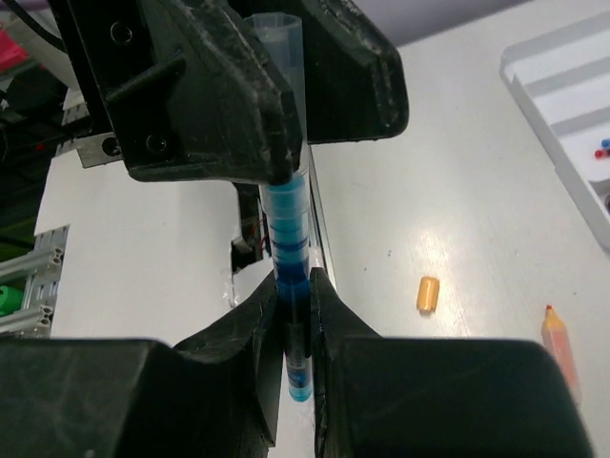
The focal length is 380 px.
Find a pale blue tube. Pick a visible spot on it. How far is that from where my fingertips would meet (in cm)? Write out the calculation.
Where the fingertips would meet: at (298, 274), depth ≈ 14.9 cm
Pale blue tube: at (295, 226), depth ≈ 9.5 cm
Ahead = object depth - fingertip depth = 9.5 - 14.9 = -5.4 cm
Right of the fingertips ≈ 0.1 cm
Down from the fingertips ≈ -1.9 cm
Straight-line distance = √(ahead² + right² + down²) = √((-5.4)² + 0.1² + (-1.9)²) = 5.7 cm
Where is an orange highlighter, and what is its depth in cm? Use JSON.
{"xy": [556, 341], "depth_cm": 41.3}
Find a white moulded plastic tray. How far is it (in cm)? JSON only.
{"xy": [556, 73], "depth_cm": 53.4}
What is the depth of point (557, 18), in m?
0.607
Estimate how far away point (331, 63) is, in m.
0.090
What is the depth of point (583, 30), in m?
0.564
